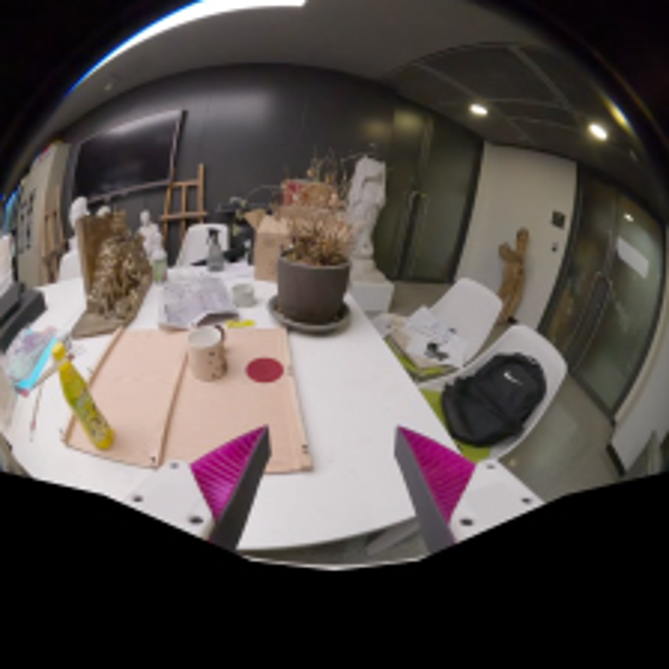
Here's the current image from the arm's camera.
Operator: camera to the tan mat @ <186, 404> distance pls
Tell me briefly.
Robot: Maybe 47 cm.
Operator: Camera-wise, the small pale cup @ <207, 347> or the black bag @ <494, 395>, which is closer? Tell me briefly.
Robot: The closer one is the small pale cup.
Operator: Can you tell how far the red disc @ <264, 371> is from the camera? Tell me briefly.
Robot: 61 cm from the camera.
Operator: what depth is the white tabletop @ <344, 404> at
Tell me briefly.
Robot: Its depth is about 56 cm.
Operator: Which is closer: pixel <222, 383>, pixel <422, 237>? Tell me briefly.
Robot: pixel <222, 383>
